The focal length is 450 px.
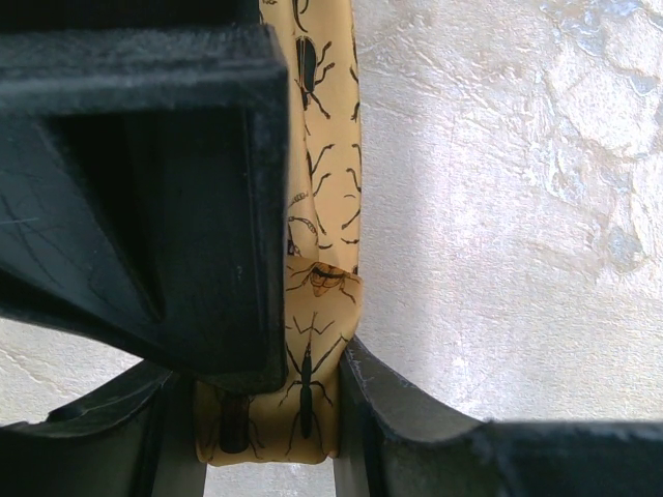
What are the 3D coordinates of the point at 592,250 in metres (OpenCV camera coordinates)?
(0.088, 0.001, 0.159)

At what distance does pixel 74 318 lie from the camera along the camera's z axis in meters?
0.066

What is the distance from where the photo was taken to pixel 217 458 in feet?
0.344

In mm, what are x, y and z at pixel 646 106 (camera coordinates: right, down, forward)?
(104, -47, 156)

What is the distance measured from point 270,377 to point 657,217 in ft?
0.475

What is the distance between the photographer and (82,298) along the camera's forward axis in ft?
0.214

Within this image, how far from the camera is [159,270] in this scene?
6.4 centimetres

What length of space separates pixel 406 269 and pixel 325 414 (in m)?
0.065

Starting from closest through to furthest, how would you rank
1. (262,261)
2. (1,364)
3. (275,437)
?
(262,261), (275,437), (1,364)

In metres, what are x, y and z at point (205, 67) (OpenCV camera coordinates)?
(-0.012, -0.017, 0.041)

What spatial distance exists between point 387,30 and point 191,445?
0.136 meters

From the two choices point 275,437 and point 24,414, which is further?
point 24,414

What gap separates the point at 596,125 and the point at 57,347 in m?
0.199

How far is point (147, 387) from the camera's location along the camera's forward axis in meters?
0.082

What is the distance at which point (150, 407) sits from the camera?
0.242ft

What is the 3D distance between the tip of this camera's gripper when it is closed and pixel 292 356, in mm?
42

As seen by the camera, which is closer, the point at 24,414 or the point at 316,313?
the point at 316,313

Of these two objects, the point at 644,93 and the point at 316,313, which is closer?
the point at 316,313

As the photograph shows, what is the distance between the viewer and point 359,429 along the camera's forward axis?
64 millimetres

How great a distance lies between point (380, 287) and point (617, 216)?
84mm

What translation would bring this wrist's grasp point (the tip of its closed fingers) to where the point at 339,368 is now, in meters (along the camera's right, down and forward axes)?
(0.021, 0.003, -0.042)

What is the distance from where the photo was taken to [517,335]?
0.160m

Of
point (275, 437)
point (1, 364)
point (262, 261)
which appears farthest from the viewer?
point (1, 364)

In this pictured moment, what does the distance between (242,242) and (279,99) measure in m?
0.023

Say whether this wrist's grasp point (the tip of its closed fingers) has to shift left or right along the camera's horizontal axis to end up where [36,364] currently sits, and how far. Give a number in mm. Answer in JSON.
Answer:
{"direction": "left", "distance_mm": 85}

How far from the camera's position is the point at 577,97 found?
0.154m

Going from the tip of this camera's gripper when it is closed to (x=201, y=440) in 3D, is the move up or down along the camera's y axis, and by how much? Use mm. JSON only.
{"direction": "down", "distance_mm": 20}
